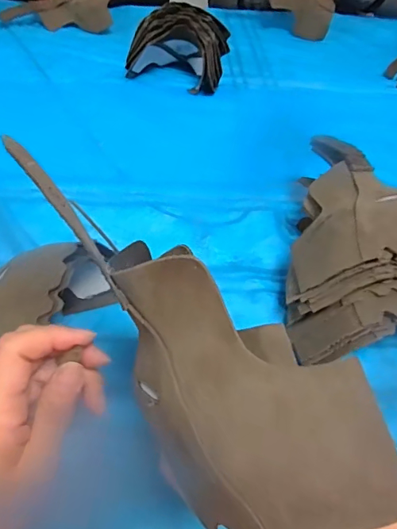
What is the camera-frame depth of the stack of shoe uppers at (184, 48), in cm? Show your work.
Edge pixels: (135, 30), (227, 53)
Actual size across the view ≈ 15.6 cm
Apparent size = sqrt((227 - 135)^2 + (53 - 30)^2) = 95 px
Focal length ≈ 450 px
Depth = focal length * actual size / apparent size = 450 * 15.6 / 95 = 73.9 cm
